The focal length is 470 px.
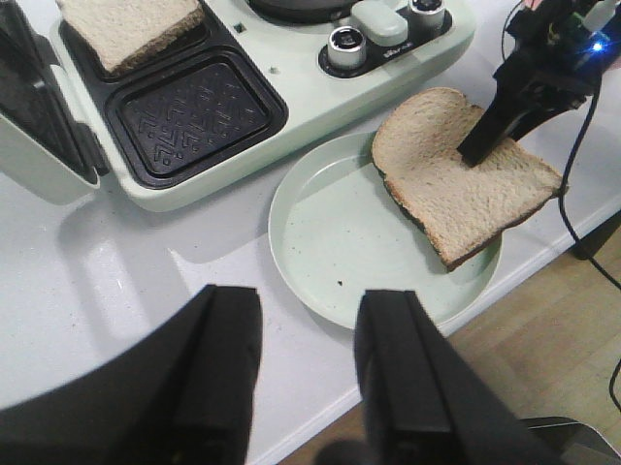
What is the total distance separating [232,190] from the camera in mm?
431

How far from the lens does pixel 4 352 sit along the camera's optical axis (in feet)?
1.213

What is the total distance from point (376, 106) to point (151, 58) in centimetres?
21.3

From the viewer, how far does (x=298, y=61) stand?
42.6 cm

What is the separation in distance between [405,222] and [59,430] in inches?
13.96

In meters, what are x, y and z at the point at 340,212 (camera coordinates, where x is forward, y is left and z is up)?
(0.407, -0.025, -0.001)

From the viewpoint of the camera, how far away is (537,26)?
29.1cm

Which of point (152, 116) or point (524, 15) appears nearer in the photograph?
point (524, 15)

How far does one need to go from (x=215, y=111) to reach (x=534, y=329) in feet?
3.233

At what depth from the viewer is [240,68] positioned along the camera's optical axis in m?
0.427

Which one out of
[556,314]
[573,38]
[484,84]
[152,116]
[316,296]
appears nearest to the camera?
[573,38]

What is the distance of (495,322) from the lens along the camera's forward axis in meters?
1.123

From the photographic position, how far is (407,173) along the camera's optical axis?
15.51 inches

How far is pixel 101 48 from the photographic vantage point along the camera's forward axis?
1.437 ft

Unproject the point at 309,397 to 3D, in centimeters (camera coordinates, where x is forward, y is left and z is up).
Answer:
(34.0, 0.2, -13.3)

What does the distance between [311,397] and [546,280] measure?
3.299ft

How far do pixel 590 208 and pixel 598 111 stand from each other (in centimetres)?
10.9

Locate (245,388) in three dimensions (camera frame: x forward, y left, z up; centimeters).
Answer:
(8.0, 1.1, -3.0)

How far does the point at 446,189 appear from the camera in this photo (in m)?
0.378

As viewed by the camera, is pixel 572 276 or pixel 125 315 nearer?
pixel 125 315

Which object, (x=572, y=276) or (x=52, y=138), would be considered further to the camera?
(x=572, y=276)

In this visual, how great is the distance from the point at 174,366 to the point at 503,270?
34.3 centimetres

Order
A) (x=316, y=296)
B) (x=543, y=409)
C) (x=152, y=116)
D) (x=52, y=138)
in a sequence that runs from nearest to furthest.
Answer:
1. (x=52, y=138)
2. (x=316, y=296)
3. (x=152, y=116)
4. (x=543, y=409)
